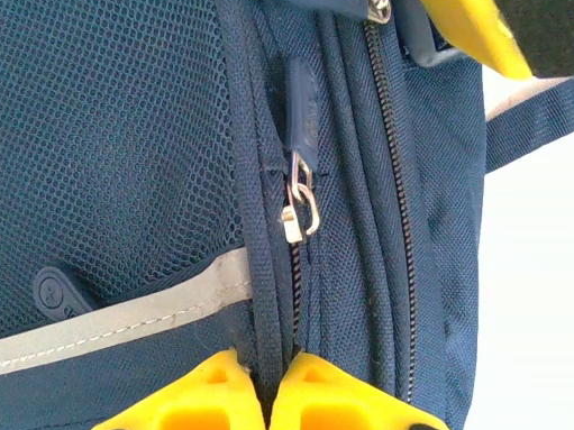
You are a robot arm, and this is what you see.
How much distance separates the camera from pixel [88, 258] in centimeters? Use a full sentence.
The depth at pixel [88, 258] is 11.2 cm.
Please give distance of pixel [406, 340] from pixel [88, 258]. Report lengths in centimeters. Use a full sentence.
The distance separating pixel [406, 340] and pixel [88, 258] is roughly 8.5 cm.
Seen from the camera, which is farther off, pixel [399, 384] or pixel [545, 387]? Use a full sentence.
Between pixel [399, 384] and pixel [545, 387], the object deeper in the scene is pixel [545, 387].
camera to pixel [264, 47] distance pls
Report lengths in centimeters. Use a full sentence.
The distance between the lens and pixel [264, 47] is 10.0 cm.
